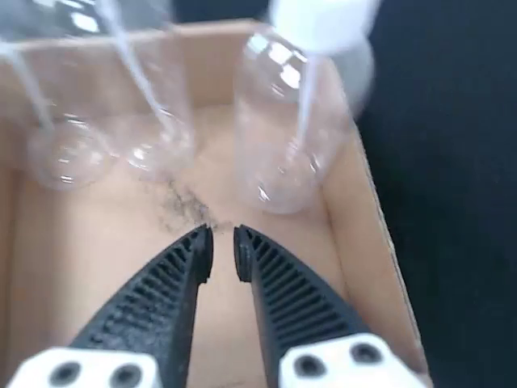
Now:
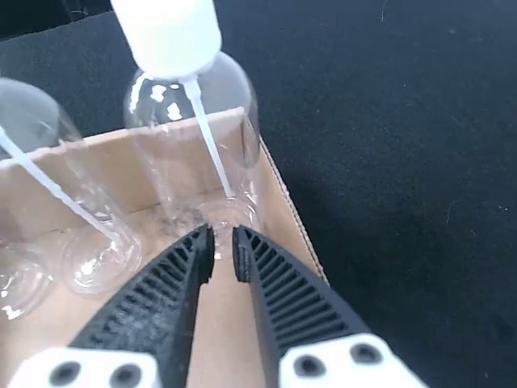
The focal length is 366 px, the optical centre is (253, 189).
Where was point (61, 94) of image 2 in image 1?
out of view
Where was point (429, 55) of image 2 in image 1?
out of view
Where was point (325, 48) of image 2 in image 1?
out of view
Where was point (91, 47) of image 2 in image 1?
out of view
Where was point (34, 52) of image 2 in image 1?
out of view
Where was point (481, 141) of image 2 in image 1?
out of view
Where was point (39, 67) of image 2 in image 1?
out of view
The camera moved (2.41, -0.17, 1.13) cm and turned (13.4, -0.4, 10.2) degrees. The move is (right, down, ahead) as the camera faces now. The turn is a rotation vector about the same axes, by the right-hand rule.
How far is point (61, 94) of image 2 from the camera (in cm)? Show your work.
In image 1: out of view, so can't triangulate
Estimated depth ≈ 23.6 cm
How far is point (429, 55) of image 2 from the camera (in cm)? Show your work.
In image 1: out of view, so can't triangulate
Estimated depth ≈ 23.7 cm
